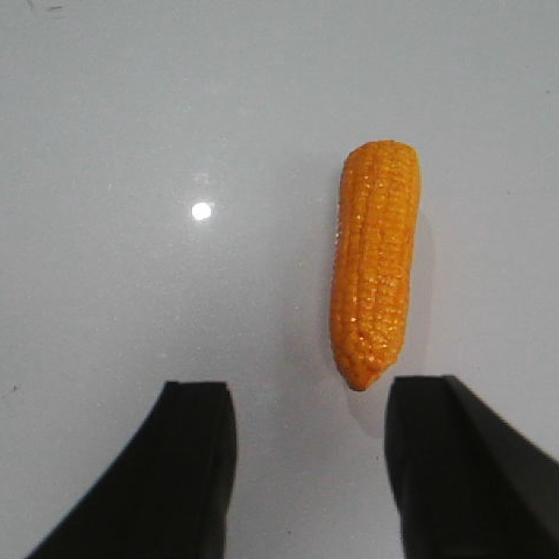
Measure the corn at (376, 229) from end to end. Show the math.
True size: about 13.2 cm
Edges: (363, 390), (384, 141)
Size in pixels = sqrt((384 - 363)^2 + (390 - 141)^2) = 250 px
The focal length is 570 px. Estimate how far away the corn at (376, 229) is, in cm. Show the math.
Distance = focal length * true size / size in pixels = 570 * 13.2 / 250 = 30.1 cm
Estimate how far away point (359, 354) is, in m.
0.270
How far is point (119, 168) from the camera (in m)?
0.361
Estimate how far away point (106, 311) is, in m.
0.319
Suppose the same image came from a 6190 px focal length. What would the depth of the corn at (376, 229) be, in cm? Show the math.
Distance = focal length * true size / size in pixels = 6190 * 13.2 / 250 = 326.8 cm
